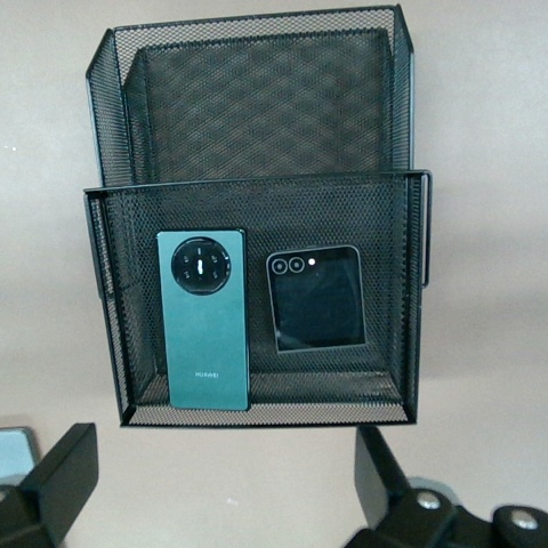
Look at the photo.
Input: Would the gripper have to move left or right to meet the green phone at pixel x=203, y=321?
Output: Left.
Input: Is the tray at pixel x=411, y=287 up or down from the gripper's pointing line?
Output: Up.
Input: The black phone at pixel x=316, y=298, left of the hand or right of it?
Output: Right.
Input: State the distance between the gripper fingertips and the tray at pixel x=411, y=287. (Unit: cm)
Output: 22.9 cm.
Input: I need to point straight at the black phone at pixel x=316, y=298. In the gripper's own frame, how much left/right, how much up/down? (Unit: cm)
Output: 5.7 cm right, then 2.1 cm up.
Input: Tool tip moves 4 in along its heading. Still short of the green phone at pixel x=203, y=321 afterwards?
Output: Yes.
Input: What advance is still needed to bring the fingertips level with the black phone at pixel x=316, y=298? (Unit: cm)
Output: 18.6 cm.
